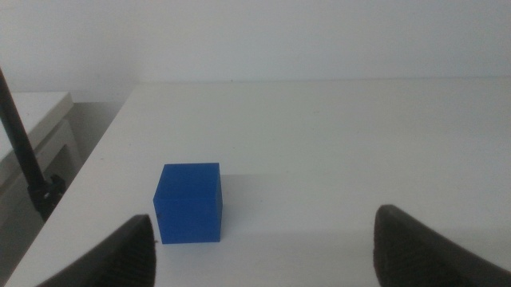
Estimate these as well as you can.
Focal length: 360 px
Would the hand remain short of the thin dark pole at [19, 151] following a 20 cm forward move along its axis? yep
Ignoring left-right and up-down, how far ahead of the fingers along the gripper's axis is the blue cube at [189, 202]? 16.0 cm
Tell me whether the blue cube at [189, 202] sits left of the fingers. yep
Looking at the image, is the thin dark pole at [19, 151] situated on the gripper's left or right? left
